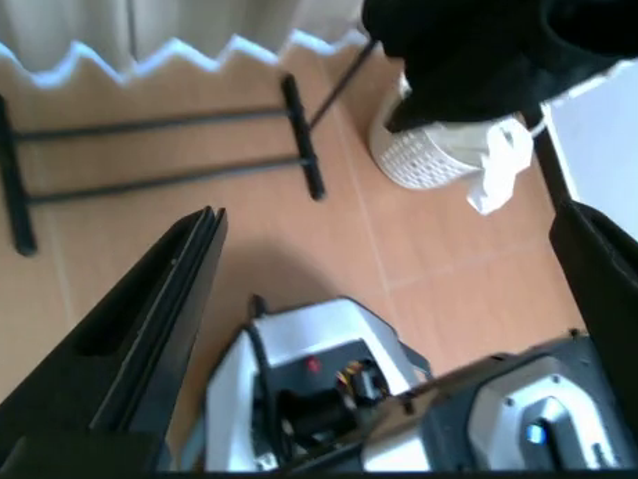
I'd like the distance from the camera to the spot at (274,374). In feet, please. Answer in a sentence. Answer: The estimated depth of the spot at (274,374) from the camera is 3.3 feet.
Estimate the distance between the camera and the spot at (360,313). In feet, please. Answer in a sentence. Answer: From the lens, the spot at (360,313) is about 3.6 feet away.
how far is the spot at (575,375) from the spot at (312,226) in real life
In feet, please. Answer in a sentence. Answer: Going straight from the spot at (312,226) to the spot at (575,375) covers 3.4 feet.
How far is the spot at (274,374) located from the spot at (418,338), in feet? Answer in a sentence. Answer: A straight line from the spot at (274,374) to the spot at (418,338) would be 2.0 feet long.
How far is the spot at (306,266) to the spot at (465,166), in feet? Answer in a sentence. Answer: The spot at (465,166) lies at a distance from the spot at (306,266) of about 1.8 feet.
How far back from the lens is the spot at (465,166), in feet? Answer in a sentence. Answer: The z-distance from the camera to the spot at (465,166) is 4.2 feet.
